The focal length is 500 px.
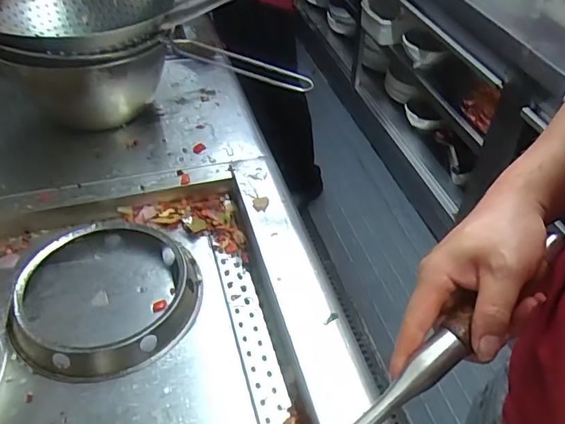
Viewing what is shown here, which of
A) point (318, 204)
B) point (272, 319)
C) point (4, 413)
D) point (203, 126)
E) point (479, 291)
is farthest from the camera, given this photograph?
point (318, 204)

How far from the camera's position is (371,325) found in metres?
1.543

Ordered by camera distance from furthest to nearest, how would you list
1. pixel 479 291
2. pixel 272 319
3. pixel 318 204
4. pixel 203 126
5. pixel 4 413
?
pixel 318 204
pixel 203 126
pixel 272 319
pixel 4 413
pixel 479 291

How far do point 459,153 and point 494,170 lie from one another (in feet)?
0.861

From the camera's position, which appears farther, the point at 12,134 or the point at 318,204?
the point at 318,204

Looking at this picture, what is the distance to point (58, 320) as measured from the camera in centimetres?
65.6

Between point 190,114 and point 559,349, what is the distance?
0.754 m

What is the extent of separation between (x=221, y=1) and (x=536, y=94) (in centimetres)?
83.7

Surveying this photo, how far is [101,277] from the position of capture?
2.344 ft

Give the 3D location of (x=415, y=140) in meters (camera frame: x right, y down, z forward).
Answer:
(0.509, -0.272, 1.892)

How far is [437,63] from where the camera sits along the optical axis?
5.726 ft

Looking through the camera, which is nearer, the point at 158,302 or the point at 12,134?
the point at 158,302

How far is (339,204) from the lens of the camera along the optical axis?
73.11 inches

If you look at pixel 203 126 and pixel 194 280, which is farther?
pixel 203 126

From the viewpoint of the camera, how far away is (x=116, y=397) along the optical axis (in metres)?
0.583

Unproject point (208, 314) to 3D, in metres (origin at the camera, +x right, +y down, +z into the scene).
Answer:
(-0.098, 0.137, 0.672)

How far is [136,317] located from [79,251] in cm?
15.0

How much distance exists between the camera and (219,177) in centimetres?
82.0

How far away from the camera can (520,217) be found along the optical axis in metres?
0.350

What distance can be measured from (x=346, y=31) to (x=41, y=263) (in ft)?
7.857

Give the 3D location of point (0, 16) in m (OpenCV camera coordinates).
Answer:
(-0.503, -0.350, 0.915)

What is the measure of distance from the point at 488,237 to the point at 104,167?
2.145 ft

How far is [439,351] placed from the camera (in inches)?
13.52
